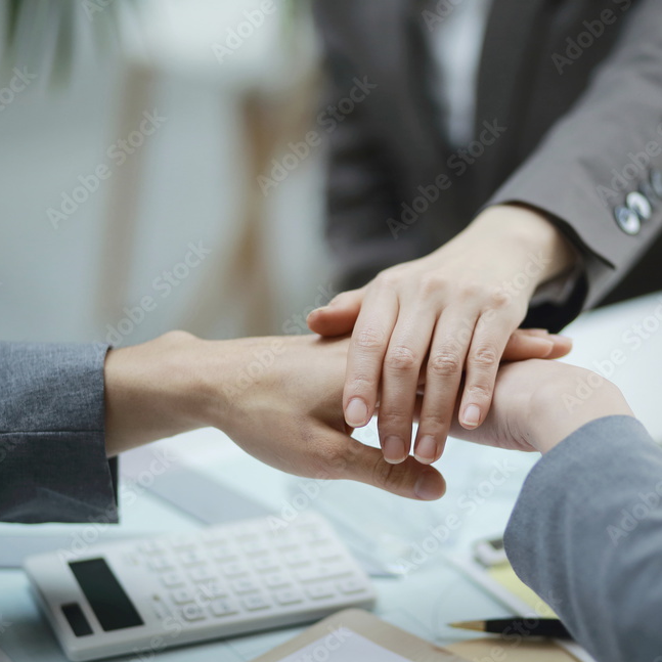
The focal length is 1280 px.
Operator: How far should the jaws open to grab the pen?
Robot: Around 8 millimetres.
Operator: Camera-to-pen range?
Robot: Around 606 millimetres.
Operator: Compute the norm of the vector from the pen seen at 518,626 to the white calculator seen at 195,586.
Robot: Around 157 millimetres.
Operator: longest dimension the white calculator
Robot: Around 156 millimetres.
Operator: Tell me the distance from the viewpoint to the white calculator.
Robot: Around 625 millimetres.
